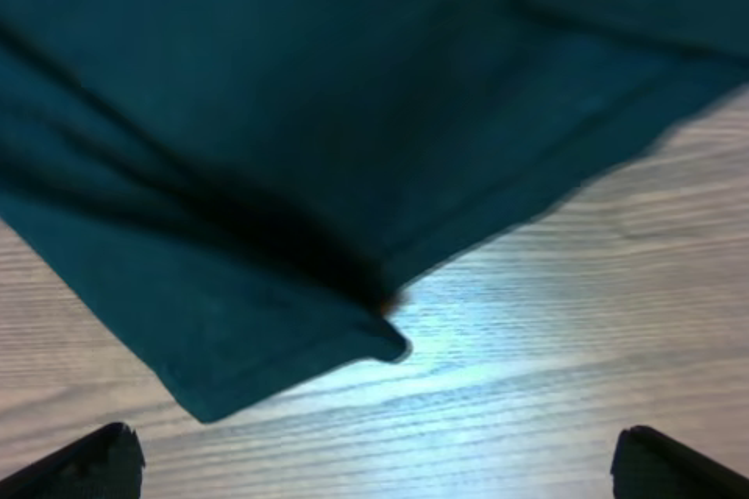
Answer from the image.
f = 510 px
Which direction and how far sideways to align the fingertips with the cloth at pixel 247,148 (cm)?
4.9 centimeters left
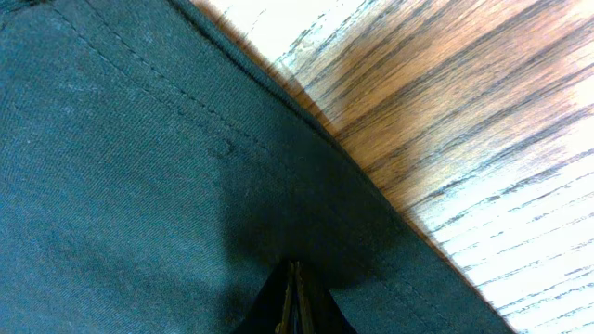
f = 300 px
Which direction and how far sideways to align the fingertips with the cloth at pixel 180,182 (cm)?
3.2 centimeters left
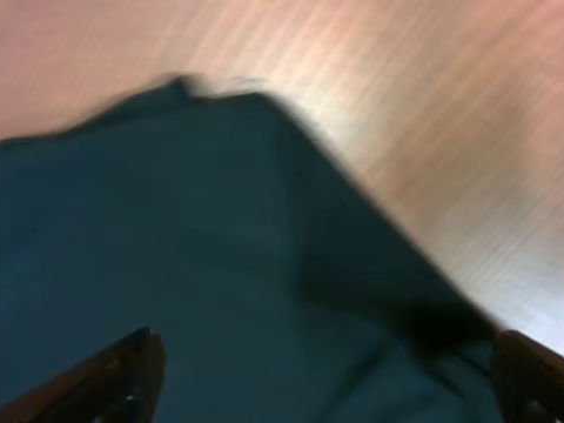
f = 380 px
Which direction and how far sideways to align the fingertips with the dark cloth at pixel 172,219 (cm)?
9.3 centimeters left
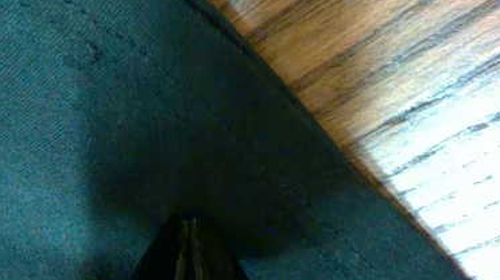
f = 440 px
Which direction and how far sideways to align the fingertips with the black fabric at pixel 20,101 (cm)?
3.3 centimeters left
